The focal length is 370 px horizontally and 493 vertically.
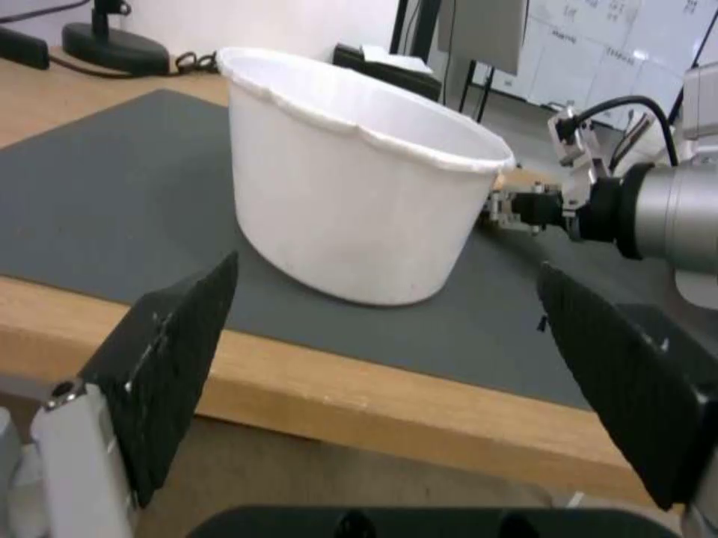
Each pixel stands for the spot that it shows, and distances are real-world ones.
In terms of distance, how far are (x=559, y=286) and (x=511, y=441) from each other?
0.409 ft

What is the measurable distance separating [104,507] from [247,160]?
19.9 centimetres

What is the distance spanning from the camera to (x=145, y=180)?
0.304m

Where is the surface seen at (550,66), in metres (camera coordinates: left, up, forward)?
(-1.330, 1.066, 2.502)

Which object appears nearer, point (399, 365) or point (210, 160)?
point (399, 365)

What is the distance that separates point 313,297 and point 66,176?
207 millimetres

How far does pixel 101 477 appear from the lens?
6.0cm

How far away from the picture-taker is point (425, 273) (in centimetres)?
25.3

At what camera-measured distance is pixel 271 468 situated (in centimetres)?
106.4

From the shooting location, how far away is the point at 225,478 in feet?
3.325

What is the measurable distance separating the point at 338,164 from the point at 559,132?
0.274 m

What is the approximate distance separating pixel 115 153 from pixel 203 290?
0.299m

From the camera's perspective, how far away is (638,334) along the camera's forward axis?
81 millimetres

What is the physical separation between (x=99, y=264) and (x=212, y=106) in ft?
1.118

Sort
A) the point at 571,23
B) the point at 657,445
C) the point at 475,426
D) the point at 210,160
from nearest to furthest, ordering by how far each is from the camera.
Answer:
the point at 657,445 < the point at 475,426 < the point at 210,160 < the point at 571,23

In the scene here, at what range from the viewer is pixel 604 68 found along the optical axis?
251.6cm

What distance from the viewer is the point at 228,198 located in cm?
32.0

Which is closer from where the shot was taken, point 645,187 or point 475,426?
point 475,426

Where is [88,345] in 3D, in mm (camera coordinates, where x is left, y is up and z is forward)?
(138, -29, 181)

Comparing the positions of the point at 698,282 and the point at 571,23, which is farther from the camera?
the point at 571,23

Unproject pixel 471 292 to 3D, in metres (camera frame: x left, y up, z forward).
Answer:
(-0.097, -0.015, 0.314)

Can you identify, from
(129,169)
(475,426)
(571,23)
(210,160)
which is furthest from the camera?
(571,23)

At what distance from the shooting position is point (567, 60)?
2495 millimetres
